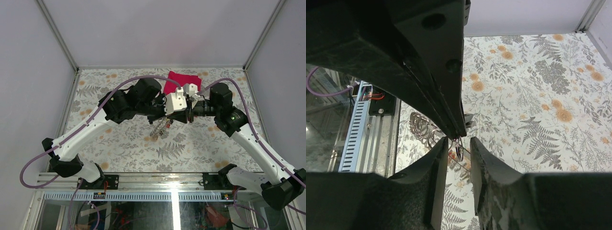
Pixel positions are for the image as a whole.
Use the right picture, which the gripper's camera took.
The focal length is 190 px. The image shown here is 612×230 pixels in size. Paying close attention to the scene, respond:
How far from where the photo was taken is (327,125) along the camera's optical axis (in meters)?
0.89

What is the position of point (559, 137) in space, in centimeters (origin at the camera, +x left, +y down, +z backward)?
(-26.4, 5.5, -49.6)

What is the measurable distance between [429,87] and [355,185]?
0.07 m

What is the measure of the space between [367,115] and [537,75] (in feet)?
1.76

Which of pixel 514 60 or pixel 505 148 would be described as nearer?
pixel 505 148

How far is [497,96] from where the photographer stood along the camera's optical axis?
0.56 metres

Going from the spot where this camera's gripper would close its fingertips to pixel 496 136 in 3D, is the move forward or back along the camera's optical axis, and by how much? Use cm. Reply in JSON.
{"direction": "forward", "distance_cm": 34.6}

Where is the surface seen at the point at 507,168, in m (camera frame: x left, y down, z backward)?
(-0.021, 0.023, -0.086)

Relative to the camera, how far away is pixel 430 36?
0.07 metres

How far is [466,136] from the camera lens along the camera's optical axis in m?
0.49

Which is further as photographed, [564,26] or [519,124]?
[564,26]

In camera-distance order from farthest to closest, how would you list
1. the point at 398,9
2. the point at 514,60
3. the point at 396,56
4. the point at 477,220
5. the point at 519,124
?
1. the point at 514,60
2. the point at 519,124
3. the point at 477,220
4. the point at 396,56
5. the point at 398,9

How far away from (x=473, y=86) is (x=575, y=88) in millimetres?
324

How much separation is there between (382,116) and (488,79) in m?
0.34

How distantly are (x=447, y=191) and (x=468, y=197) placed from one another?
49 millimetres

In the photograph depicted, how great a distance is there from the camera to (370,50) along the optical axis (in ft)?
0.20

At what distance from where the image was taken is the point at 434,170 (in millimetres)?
87

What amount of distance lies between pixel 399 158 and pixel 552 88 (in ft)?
1.62

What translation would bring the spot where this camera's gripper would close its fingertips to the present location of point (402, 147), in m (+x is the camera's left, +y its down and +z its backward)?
(0.147, 0.058, -0.326)

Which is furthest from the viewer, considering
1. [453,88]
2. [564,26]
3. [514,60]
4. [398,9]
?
[564,26]

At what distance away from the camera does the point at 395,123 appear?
1.675 ft

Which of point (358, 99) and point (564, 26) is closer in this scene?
point (358, 99)

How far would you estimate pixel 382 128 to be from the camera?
0.50 meters

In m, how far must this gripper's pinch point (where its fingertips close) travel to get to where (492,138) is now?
0.35

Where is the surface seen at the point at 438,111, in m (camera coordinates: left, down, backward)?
(0.014, -0.003, -0.119)

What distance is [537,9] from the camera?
0.71 metres

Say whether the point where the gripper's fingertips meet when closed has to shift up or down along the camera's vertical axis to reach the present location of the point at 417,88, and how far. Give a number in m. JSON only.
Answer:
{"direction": "up", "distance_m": 0.033}
